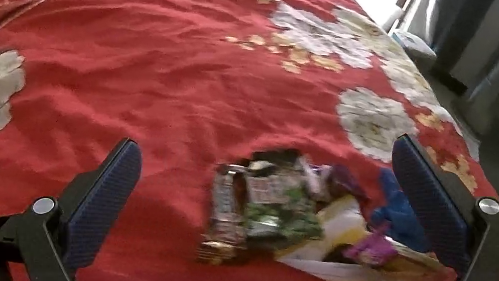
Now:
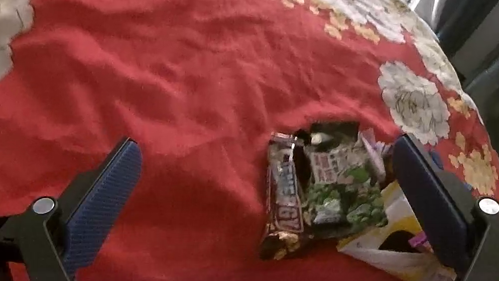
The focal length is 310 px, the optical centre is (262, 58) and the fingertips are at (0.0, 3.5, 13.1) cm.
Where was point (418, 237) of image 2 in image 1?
[354, 249]
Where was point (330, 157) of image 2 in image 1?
[268, 180]
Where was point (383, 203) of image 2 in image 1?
[319, 219]
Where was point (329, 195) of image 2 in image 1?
[266, 212]
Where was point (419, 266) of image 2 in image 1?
[363, 276]
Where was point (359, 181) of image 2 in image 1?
[295, 200]
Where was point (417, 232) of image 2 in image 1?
[358, 244]
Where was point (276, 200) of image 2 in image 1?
[212, 216]
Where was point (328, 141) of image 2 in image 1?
[269, 167]
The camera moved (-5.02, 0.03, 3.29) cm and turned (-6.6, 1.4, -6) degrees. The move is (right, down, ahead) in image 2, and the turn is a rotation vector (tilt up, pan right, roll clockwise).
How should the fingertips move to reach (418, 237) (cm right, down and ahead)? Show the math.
Match in image 1: (354, 249)
Lens distortion: too large to triangulate
Depth by eye ≈ 15.2 cm
Right of the camera ≈ 9.8 cm
Down from the camera ≈ 11.2 cm
From the fingertips = (right, down, depth) − fingertips = (9.8, 11.2, 15.2) − (0.0, 3.5, 13.1) = (9.8, 7.7, 2.1) cm
Between the fingers? no
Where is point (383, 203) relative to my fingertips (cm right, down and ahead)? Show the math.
Match in image 1: (319, 219)
Lens distortion: too large to triangulate
Depth by eye ≈ 16.3 cm
Right of the camera ≈ 7.3 cm
Down from the camera ≈ 8.8 cm
From the fingertips = (right, down, depth) − fingertips = (7.3, 8.8, 16.3) − (0.0, 3.5, 13.1) = (7.3, 5.3, 3.2) cm
Between the fingers? no
